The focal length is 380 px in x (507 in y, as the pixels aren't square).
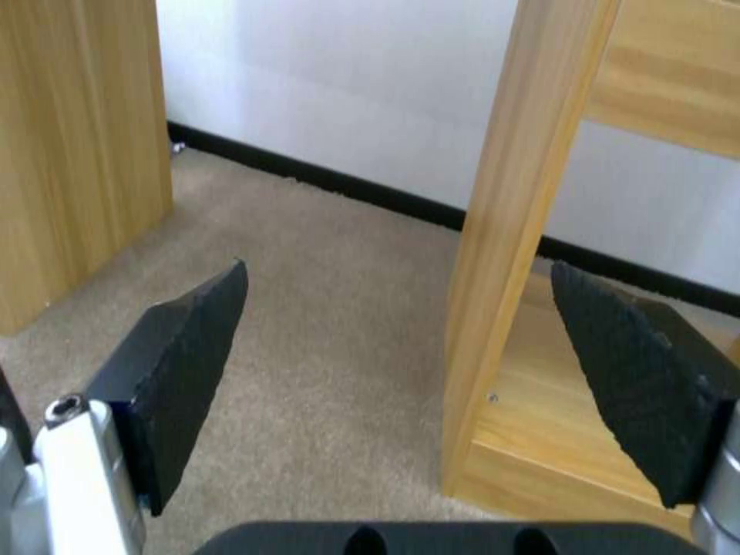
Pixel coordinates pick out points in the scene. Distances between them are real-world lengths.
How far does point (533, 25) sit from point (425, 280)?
20.23 inches

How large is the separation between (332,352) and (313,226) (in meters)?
0.356

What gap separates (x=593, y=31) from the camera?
0.305 m

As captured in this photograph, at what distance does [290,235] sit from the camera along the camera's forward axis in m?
0.956

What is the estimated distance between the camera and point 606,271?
104.1 centimetres

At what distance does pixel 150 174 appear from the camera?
2.748 feet

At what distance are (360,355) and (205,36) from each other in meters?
0.822

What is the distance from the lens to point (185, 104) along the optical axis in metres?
1.138

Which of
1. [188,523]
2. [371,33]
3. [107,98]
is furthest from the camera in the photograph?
[371,33]

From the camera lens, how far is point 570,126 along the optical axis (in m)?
0.334

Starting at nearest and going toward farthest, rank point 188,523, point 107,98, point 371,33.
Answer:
point 188,523
point 107,98
point 371,33

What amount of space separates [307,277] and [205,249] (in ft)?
0.783

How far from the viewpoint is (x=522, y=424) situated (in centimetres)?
56.3

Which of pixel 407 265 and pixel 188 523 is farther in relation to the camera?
pixel 407 265

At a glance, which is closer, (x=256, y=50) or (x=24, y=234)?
(x=24, y=234)

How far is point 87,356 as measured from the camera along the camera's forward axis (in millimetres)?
607

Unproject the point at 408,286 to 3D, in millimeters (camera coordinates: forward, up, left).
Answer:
(910, -16, -91)

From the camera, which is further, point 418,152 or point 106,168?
point 418,152

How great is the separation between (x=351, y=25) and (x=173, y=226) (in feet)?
1.900

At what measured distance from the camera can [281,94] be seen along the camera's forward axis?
105.8 centimetres

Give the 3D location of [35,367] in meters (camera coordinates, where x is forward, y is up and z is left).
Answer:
(0.579, -0.105, 0.524)

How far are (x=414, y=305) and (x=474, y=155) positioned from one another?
0.371 m

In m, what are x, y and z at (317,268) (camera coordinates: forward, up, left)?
(0.892, 0.016, 0.127)
